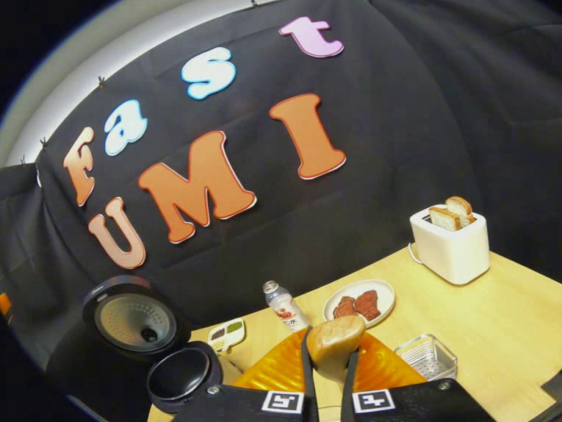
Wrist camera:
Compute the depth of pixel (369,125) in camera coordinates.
~65.9 centimeters.

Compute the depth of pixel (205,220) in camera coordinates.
~73.6 centimeters.

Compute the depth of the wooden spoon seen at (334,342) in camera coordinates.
~9.5 centimeters.

